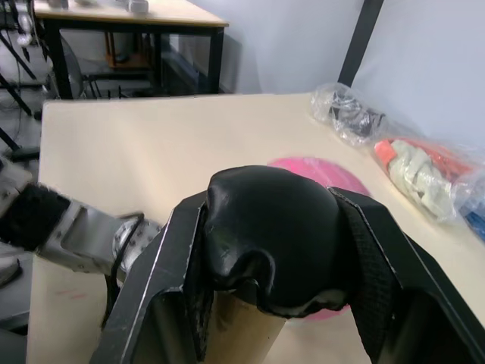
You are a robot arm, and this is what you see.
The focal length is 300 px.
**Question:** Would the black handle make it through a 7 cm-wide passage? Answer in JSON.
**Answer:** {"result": true}

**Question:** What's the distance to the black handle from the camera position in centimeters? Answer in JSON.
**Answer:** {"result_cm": 6.6}

